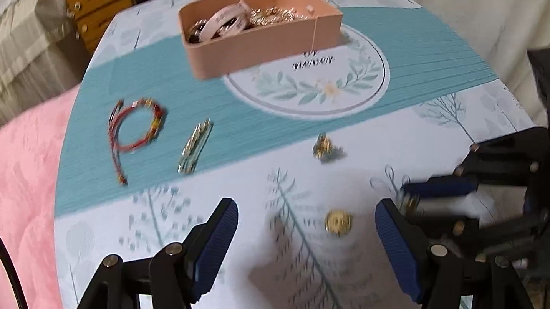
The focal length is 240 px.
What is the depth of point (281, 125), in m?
0.206
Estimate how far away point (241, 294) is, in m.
0.129
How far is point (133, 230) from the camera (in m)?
0.140
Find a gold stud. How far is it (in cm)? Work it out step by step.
Pixel: (338, 222)
Opposite edges: (334, 234), (342, 210)
Apparent size = sqrt((342 - 334)^2 + (234 - 210)^2) = 25 px
Actual size: about 1.8 cm
Depth = focal length * actual size / apparent size = 240 * 1.8 / 25 = 17.3 cm
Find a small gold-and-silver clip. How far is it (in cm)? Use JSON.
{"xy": [194, 144], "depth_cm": 18.6}
